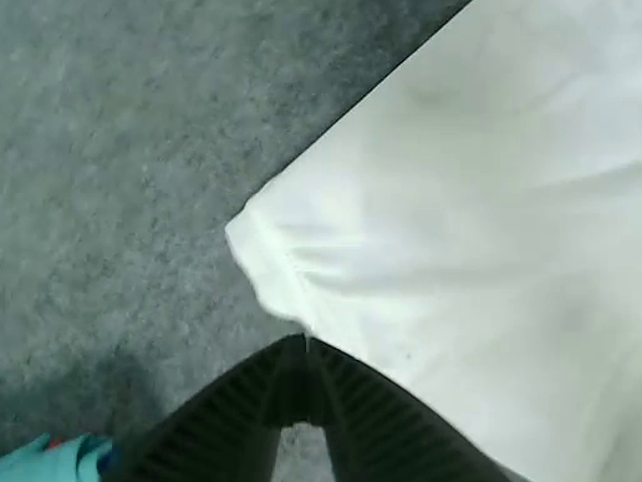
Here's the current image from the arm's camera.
Of the pair the surface at 362,378 and the surface at 586,162, the one farther out is the surface at 586,162.
Depth comparison of the surface at 241,212 and the surface at 574,64: the farther is the surface at 241,212.
The estimated depth of the surface at 229,69 from the camera is 289mm.
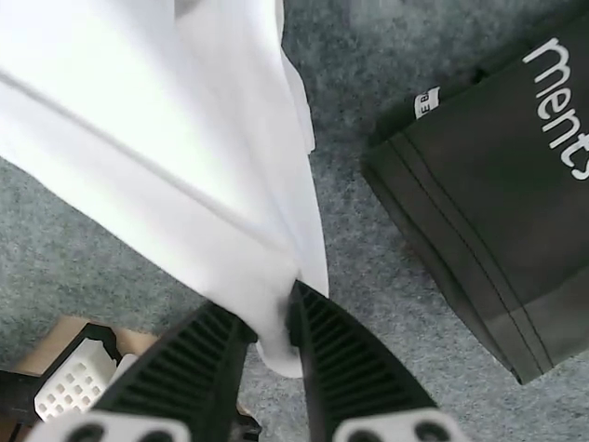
Of the pair the surface at 529,297 and the surface at 9,402, the one farther out is the surface at 9,402.
Depth comparison of the surface at 194,183 and the surface at 333,102: the farther is the surface at 333,102.
The estimated depth of the surface at 166,172 from the camera is 128mm.
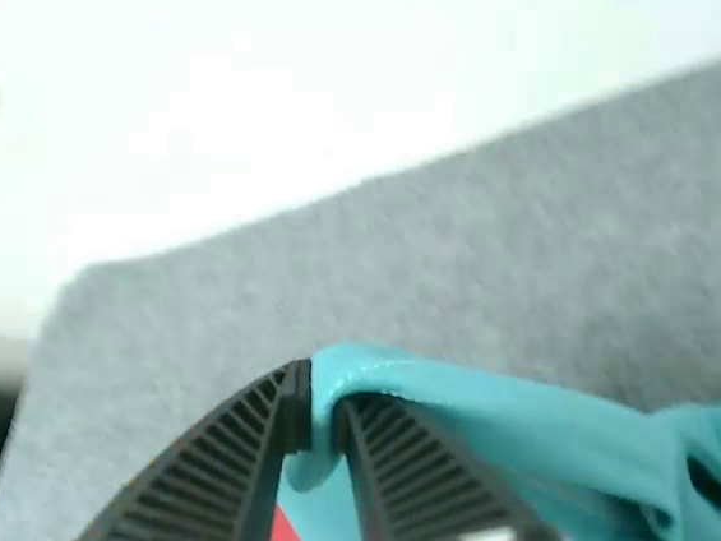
Of the pair the surface at 619,356 and the surface at 357,5, the one farther out is the surface at 357,5.
Depth comparison of the surface at 614,240 and the surface at 414,250: the farther is the surface at 414,250.
The estimated depth of the surface at 212,361 from the camera is 491mm.
